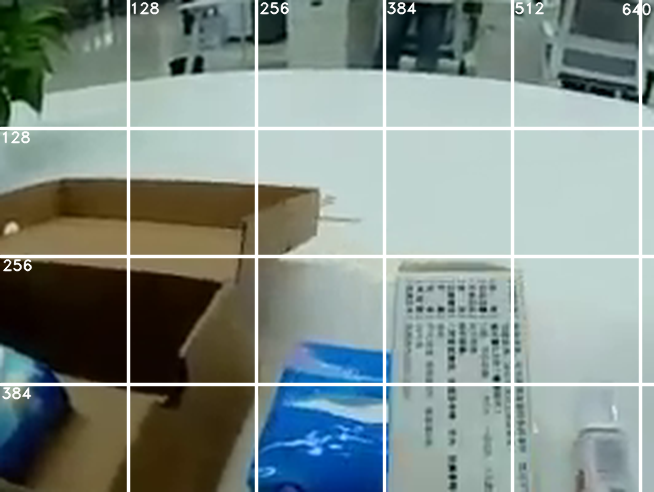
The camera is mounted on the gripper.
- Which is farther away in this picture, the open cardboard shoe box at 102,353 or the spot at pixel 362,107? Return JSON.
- {"result": "spot at pixel 362,107"}
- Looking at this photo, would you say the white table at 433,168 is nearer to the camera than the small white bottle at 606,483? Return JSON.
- {"result": false}
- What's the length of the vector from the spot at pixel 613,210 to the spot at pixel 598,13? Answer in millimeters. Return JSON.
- {"result_mm": 2022}
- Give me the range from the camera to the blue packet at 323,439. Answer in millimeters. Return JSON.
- {"result_mm": 232}
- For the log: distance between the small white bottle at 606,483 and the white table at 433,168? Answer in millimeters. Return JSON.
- {"result_mm": 450}
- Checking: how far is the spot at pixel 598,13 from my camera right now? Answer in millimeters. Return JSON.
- {"result_mm": 1993}
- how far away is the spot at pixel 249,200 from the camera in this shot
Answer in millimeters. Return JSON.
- {"result_mm": 445}
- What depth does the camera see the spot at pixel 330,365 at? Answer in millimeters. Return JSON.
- {"result_mm": 271}
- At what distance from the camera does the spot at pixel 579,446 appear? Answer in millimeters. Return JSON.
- {"result_mm": 250}
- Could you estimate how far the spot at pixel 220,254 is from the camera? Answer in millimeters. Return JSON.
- {"result_mm": 357}
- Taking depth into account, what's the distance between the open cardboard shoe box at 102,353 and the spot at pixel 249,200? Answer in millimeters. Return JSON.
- {"result_mm": 176}
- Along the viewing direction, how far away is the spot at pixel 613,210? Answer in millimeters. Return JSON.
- {"result_mm": 514}
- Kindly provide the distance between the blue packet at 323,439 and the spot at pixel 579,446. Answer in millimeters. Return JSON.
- {"result_mm": 146}
